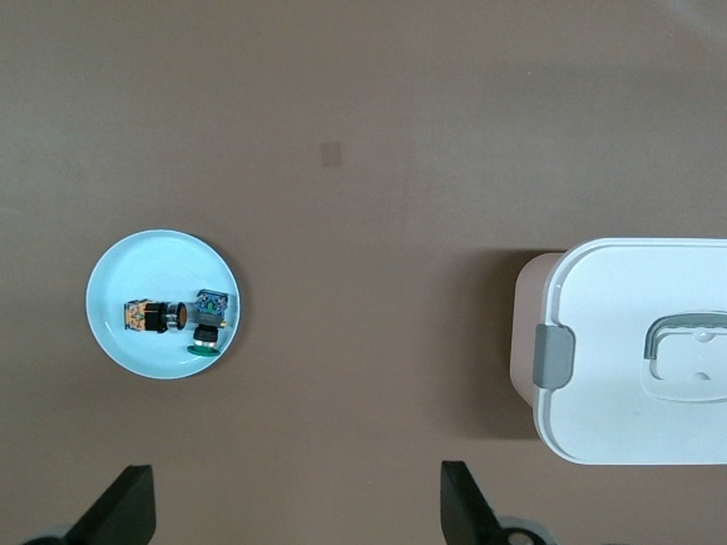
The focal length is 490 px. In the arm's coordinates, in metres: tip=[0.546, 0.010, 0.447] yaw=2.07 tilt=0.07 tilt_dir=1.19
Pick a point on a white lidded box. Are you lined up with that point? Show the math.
White lidded box: pixel (628, 296)
Going straight down, the gripper lands at: (306, 286)
Offset right in the image ≈ 0.319 m
Offset up in the image ≈ 0.004 m
Image right, in the arm's axes = (cos(yaw), sin(yaw)) = (cos(2.07), sin(2.07)) = (-0.479, 0.878)
Image up, in the arm's axes = (-sin(yaw), cos(yaw)) = (-0.878, -0.479)
Move = offset right * image right + offset up * image up = 0.319 * (-0.479, 0.878) + 0.004 * (-0.878, -0.479) = (-0.156, 0.278) m
Target = tip + move = (0.546, 0.010) + (-0.156, 0.278) = (0.390, 0.288) m
Length of the move = sqrt((-0.156)^2 + 0.278^2) = 0.319 m
Lined up (within 0.02 m)? 0.319 >= 0.02, so no
